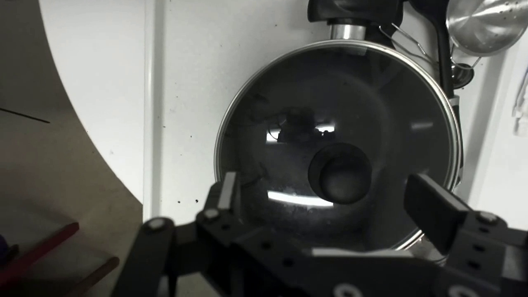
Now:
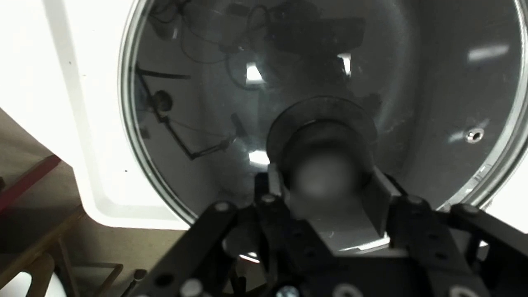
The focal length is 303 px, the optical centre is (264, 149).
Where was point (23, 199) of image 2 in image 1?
[31, 269]
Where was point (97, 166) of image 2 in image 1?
[157, 196]
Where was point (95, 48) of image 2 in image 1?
[176, 108]
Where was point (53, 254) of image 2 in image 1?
out of view
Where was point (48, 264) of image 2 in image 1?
out of view
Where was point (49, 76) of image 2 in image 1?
[139, 127]
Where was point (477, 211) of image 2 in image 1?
on the gripper
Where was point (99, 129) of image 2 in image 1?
[165, 166]
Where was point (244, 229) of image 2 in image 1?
on the gripper
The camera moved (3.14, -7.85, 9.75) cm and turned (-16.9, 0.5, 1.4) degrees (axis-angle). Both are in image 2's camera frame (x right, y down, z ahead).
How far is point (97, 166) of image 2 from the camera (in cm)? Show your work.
In image 1: (157, 196)
Lens distortion: small
Without the rotation = (157, 196) rotated by (16.9, -0.5, -1.4) degrees = (154, 109)
Shift in x = 154 - 97 = 57 px
Pixels from centre = 154 - 264 = -110 px
Depth = (focal length · move right - pixels from centre · move ahead) / shift = (303 · 3.14 - (-110) · 9.75) / 57 = (951.42 - (-1072.5)) / 57 = 2023.92 / 57 = 35.5 cm
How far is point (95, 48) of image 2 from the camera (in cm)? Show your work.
In image 1: (176, 108)
Lens distortion: small
Without the rotation = (176, 108) rotated by (16.9, -0.5, -1.4) degrees = (163, 13)
Shift in x = 163 - 95 = 68 px
Pixels from centre = 163 - 264 = -101 px
Depth = (focal length · move right - pixels from centre · move ahead) / shift = (303 · 3.14 - (-101) · 9.75) / 68 = (951.42 - (-984.75)) / 68 = 1936.17 / 68 = 28.5 cm
